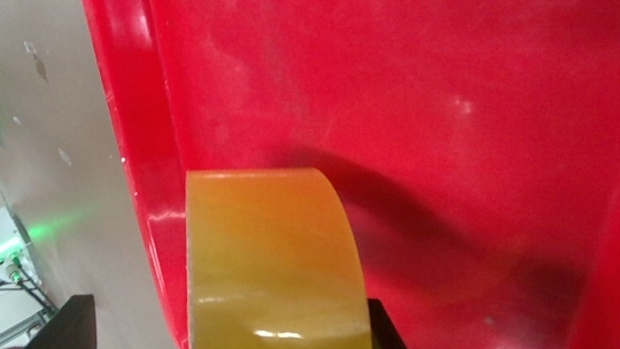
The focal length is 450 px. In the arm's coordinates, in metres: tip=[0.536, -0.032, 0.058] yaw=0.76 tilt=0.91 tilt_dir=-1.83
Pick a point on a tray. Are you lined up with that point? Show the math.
Tray: pixel (407, 35)
Where the gripper would land if lowered vertically: (334, 230)
Error right in the image ≈ 0.020 m
Error up in the image ≈ 0.093 m
Image right, in the arm's axes = (cos(yaw), sin(yaw)) = (cos(0.76), sin(0.76)) = (0.725, 0.689)
Image up, in the arm's axes = (-sin(yaw), cos(yaw)) = (-0.689, 0.725)
Move = error right × image right + error up × image up = 0.020 × (0.725, 0.689) + 0.093 × (-0.689, 0.725) = (-0.050, 0.081) m
Target = tip + move = (0.536, -0.032) + (-0.050, 0.081) = (0.486, 0.049) m
Distance to move = √((-0.050)² + 0.081²) = 0.095 m
Lined up (within 0.02 m)? 0.095 ≥ 0.02, so no
